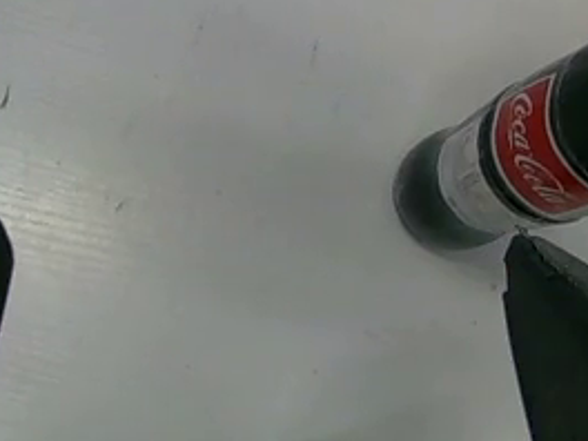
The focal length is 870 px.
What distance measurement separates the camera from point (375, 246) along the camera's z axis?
1.549 ft

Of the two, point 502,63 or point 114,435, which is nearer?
point 114,435

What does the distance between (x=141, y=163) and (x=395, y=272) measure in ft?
0.481

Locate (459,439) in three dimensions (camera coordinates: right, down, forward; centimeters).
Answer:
(8.7, 11.4, 46.9)

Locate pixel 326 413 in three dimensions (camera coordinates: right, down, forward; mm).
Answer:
(16, 97, 454)

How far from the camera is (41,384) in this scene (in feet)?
1.389

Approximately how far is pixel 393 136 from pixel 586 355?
0.378 m

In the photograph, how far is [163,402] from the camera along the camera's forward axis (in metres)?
0.435

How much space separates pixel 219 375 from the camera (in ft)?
1.456

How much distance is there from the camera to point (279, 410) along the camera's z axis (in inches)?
17.65

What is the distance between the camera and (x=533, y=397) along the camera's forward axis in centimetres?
13.4

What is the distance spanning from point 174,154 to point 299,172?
6.7 cm

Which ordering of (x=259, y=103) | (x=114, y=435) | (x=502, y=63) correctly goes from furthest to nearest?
(x=502, y=63) → (x=259, y=103) → (x=114, y=435)

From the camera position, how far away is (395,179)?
0.480 metres

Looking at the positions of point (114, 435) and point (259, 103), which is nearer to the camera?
point (114, 435)

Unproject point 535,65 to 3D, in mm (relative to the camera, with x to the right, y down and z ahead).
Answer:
(143, -92, 511)

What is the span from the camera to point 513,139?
0.343 meters

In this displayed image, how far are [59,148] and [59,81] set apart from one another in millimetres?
35

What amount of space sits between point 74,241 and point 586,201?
9.61 inches

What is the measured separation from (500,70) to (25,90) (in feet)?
0.874

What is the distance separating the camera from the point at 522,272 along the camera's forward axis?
0.141m

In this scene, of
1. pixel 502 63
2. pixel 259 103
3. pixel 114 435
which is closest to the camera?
pixel 114 435
